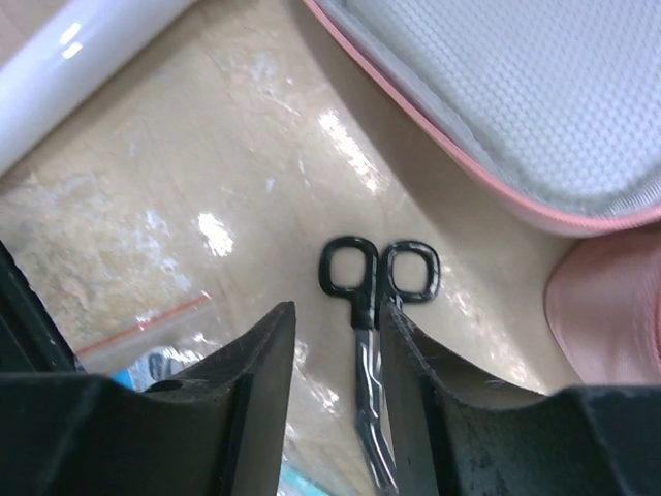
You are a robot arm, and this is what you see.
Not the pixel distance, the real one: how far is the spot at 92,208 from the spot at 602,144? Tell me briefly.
That's roughly 0.246 m.
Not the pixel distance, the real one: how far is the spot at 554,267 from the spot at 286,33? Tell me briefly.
That's roughly 0.191 m.
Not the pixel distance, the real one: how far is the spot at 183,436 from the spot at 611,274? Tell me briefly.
That's roughly 0.164 m.
